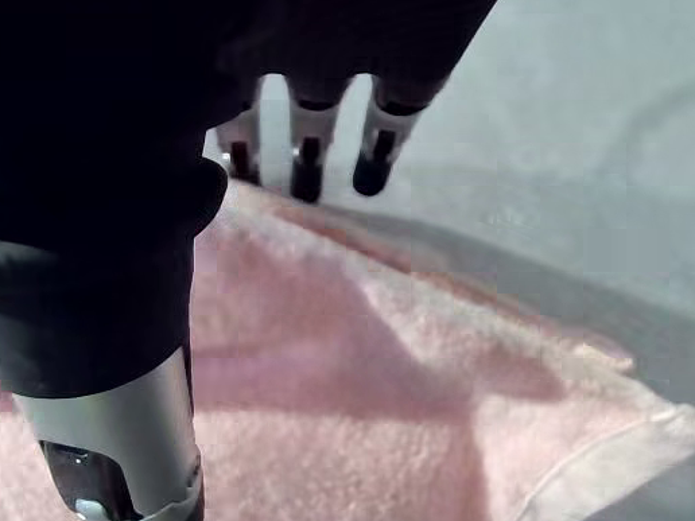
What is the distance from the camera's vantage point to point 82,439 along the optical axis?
0.057 metres

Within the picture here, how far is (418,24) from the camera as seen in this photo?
66 mm

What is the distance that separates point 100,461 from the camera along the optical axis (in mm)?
60

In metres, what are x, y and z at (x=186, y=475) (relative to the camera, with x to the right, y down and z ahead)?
(-0.030, 0.040, 0.073)

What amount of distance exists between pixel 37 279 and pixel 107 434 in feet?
0.089

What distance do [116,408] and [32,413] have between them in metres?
0.012

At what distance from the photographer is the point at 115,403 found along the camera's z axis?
2.25 inches

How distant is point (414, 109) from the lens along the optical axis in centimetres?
11.2

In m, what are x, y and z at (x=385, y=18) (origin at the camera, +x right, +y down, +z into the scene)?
(0.006, -0.037, 0.063)

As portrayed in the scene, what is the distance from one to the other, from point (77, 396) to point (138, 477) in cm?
2.0

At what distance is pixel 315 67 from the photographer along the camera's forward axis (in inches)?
3.21

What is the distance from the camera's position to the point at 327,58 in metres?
0.077

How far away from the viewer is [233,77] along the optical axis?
5.2cm

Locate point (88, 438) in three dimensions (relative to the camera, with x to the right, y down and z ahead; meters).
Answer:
(-0.039, 0.027, 0.057)

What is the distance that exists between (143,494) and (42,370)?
0.098 feet

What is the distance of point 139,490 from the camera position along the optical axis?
6.6 cm

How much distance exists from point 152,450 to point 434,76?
88 millimetres
